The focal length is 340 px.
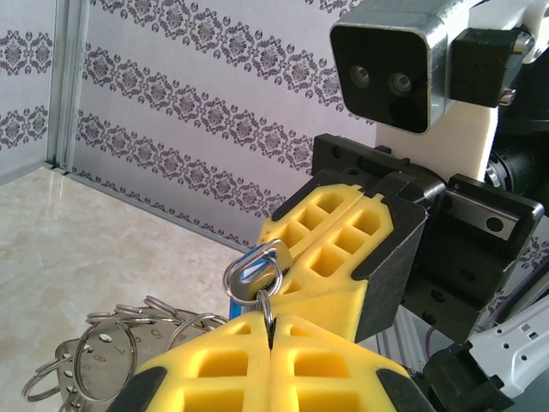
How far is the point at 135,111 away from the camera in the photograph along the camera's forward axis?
668 mm

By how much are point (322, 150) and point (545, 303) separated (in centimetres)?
38.6

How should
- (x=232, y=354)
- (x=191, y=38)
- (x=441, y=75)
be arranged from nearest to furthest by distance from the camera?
1. (x=232, y=354)
2. (x=441, y=75)
3. (x=191, y=38)

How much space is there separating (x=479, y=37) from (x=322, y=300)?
3.86 inches

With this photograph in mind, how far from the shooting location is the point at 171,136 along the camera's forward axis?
67.9 cm

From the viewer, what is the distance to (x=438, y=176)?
154mm

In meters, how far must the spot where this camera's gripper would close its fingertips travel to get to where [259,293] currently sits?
0.02

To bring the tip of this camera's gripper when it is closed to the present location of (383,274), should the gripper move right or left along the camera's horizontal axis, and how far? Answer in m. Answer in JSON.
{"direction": "right", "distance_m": 0.040}

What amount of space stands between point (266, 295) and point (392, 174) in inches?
2.88

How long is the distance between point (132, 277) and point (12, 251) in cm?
16.5

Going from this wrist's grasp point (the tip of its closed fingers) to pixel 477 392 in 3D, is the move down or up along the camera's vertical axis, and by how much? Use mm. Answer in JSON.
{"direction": "down", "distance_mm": 173}

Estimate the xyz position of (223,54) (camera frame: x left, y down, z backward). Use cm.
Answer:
(8.0, -27.3, -59.5)

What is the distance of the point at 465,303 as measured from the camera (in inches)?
5.59

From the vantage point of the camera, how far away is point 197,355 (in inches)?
2.74

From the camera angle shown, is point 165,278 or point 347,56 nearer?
point 347,56

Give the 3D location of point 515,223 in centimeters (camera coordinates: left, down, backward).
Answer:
(-9.3, 0.6, -12.5)

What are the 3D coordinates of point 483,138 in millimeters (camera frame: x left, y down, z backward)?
(-83, -27, -130)

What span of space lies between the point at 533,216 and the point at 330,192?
2.93 inches

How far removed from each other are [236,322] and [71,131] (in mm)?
763

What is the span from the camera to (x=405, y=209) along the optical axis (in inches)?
4.99

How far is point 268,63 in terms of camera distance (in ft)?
1.93

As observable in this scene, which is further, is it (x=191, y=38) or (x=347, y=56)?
(x=191, y=38)

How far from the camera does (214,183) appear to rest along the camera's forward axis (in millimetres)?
708

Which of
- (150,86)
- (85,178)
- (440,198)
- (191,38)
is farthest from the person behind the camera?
(85,178)

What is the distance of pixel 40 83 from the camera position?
0.61 m

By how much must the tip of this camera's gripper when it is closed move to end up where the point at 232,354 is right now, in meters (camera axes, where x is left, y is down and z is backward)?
(0.008, -0.003, 0.022)
